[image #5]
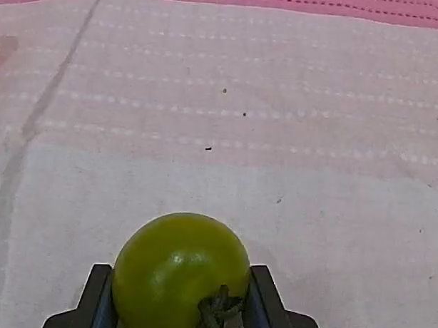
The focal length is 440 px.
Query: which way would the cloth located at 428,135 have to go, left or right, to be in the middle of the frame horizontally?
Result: Left
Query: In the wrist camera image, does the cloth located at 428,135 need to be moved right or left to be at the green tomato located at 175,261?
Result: Left
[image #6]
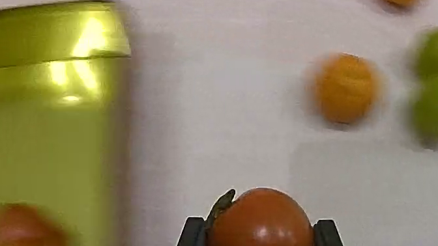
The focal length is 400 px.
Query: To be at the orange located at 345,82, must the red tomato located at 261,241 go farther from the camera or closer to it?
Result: Farther
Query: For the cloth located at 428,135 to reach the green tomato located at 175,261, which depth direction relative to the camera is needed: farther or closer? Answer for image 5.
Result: Closer
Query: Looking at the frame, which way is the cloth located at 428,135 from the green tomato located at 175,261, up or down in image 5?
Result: Up
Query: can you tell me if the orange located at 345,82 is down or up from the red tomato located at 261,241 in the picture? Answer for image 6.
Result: Up
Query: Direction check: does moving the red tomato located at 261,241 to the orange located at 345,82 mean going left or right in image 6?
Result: Right
